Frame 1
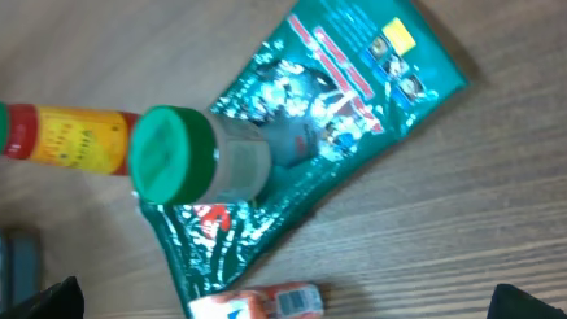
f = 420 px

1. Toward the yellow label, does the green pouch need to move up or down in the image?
down
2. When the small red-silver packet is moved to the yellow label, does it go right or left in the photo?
left
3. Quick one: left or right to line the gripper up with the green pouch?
right
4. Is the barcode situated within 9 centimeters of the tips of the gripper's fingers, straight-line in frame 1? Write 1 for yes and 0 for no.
0
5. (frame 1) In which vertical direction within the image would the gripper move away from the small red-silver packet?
up
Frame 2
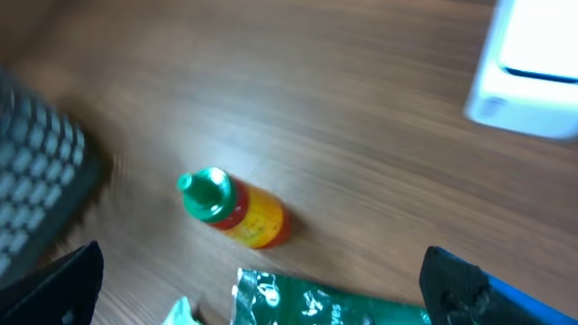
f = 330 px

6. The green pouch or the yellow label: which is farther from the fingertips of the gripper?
green pouch
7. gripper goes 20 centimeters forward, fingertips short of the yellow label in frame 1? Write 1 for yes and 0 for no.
1
